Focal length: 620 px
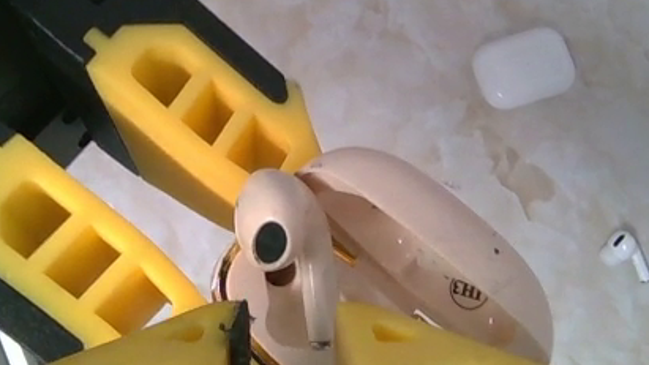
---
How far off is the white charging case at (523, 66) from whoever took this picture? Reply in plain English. The estimated depth of the white charging case at (523, 66) from the camera is 386 millimeters.
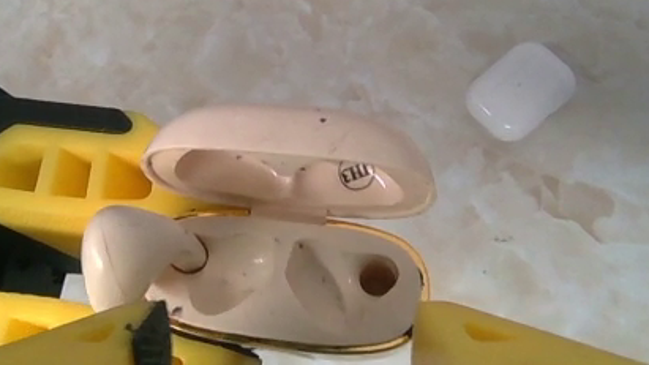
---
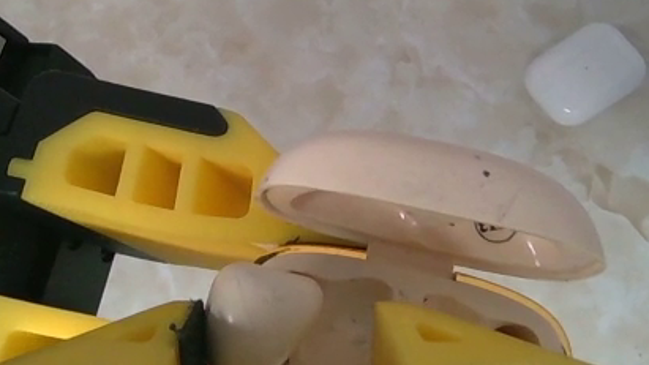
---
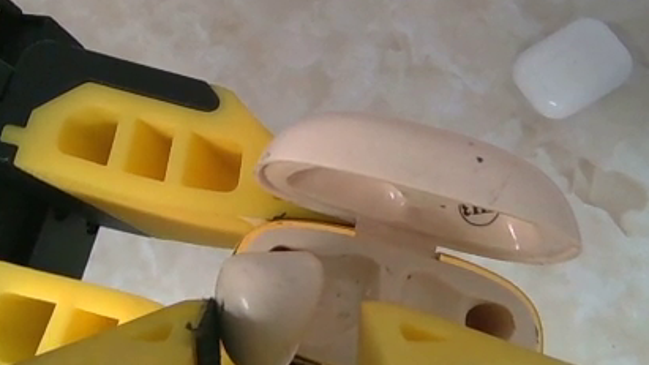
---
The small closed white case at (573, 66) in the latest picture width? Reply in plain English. In reality, the small closed white case at (573, 66) in the latest picture is 60 millimeters wide.
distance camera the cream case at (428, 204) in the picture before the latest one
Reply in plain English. From the lens, the cream case at (428, 204) in the picture before the latest one is about 87 millimeters away.
